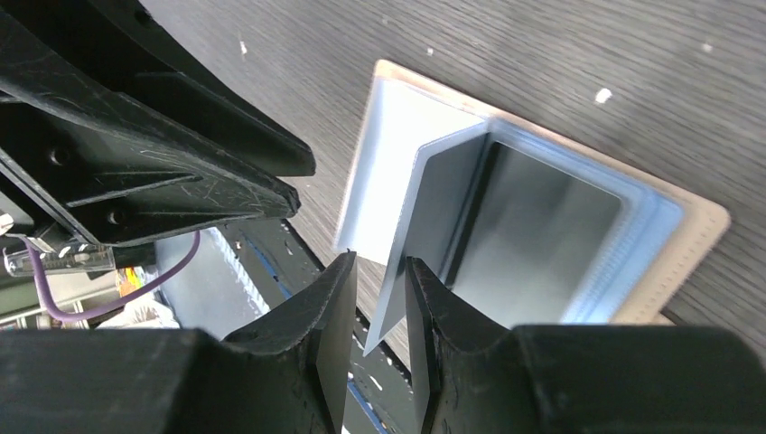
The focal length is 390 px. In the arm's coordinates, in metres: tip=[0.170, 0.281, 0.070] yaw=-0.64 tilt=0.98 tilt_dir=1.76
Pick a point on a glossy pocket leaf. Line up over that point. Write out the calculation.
Glossy pocket leaf: at (425, 208)
Spot straight below the gripper: (440, 241)
Error right in the picture ≈ 0.009 m, after correcting for the viewing angle (in raw pixels, the point is left of the landing spot)
Error up in the picture ≈ 0.020 m
Picture right, in the arm's axes = (cos(yaw), sin(yaw)) = (cos(-0.64), sin(-0.64)) = (0.802, -0.597)
Picture up, in the arm's axes = (-sin(yaw), cos(yaw)) = (0.597, 0.802)
Move = error right * picture right + error up * picture up = 0.009 * (0.802, -0.597) + 0.020 * (0.597, 0.802) = (0.019, 0.011) m
New position = tip + move = (0.170, 0.281) + (0.019, 0.011) = (0.189, 0.292) m
Length of the move = sqrt(0.019^2 + 0.011^2) = 0.022 m
Already lined up (within 0.02 m)? 0.022 >= 0.02, so no
